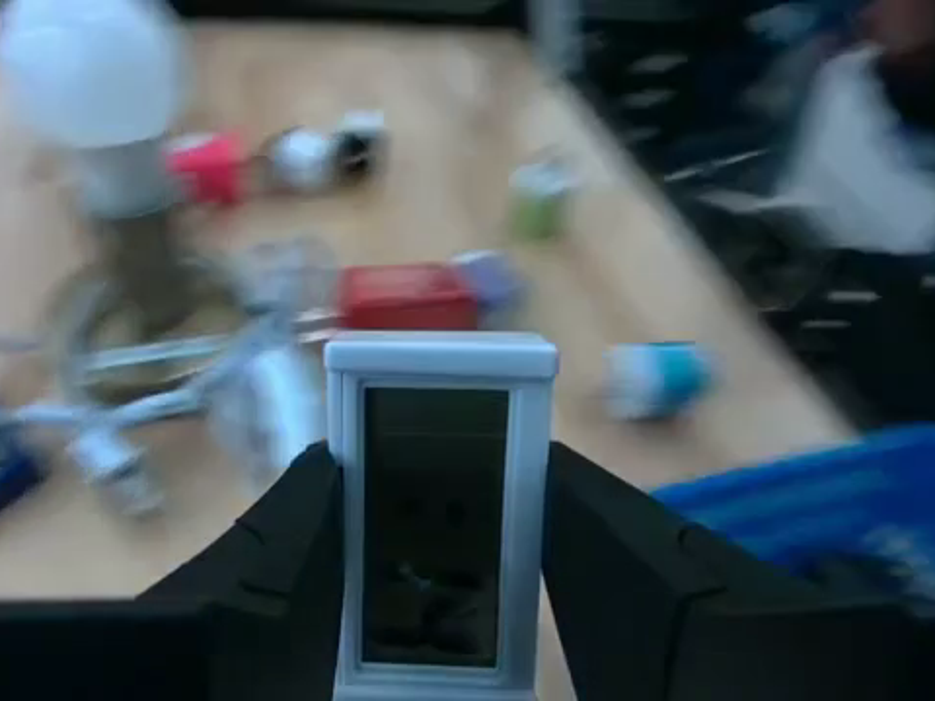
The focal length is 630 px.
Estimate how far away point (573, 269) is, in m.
0.365
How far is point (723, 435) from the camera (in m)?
0.285
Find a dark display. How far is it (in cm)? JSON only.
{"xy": [433, 429], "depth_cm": 9.1}
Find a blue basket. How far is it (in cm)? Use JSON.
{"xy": [897, 497], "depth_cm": 22.7}
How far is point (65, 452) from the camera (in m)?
0.250
